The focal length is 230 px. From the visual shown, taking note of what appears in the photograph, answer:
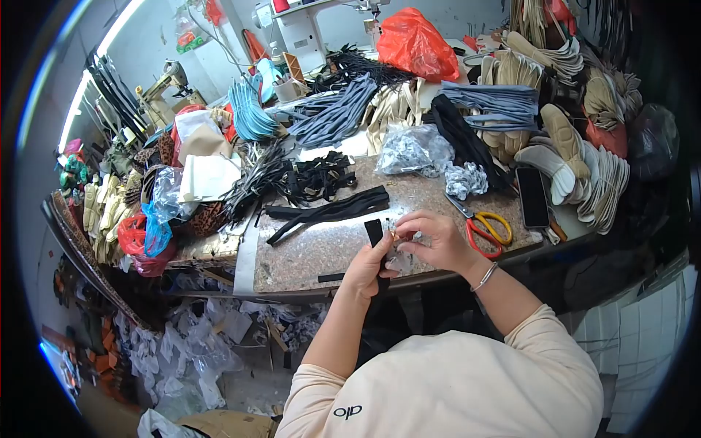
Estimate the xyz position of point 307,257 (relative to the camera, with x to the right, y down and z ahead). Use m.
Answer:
(-0.118, 0.099, 0.486)

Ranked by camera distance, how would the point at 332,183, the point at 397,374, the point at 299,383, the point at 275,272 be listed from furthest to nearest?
the point at 332,183 > the point at 275,272 > the point at 299,383 > the point at 397,374

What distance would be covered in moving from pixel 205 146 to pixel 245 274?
492 millimetres

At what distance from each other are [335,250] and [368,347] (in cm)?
22.9

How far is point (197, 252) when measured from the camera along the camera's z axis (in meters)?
0.575

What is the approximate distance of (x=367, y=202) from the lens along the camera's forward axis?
51.7cm

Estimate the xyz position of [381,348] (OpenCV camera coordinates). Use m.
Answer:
(0.044, 0.282, 0.408)

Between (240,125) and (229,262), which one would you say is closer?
(229,262)

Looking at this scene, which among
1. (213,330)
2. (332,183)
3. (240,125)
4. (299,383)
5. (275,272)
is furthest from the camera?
(213,330)

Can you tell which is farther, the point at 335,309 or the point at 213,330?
the point at 213,330

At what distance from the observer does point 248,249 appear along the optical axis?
538 mm

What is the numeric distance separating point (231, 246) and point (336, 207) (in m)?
0.330

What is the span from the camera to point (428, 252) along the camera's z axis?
1.027ft

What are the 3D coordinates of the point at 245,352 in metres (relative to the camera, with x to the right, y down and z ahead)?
(-0.722, 0.868, 1.071)

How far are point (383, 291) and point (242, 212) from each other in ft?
1.475

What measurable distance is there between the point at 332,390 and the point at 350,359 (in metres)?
0.075

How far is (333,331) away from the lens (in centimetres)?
32.7

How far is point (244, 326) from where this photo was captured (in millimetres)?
1105

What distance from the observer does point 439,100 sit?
544 millimetres

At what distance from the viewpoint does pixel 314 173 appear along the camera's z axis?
57.3 cm

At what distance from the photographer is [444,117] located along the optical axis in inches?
21.47

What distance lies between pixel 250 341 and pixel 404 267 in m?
1.211
